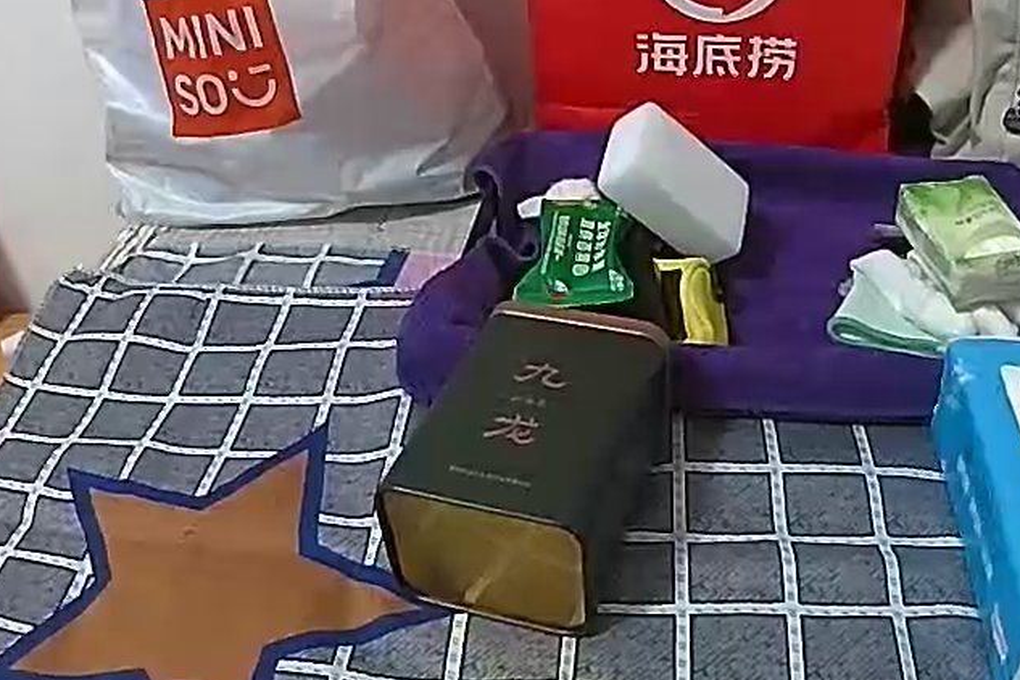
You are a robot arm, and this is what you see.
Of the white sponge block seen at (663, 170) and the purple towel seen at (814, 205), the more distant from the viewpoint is the purple towel.
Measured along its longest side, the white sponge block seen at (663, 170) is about 8.9 centimeters.
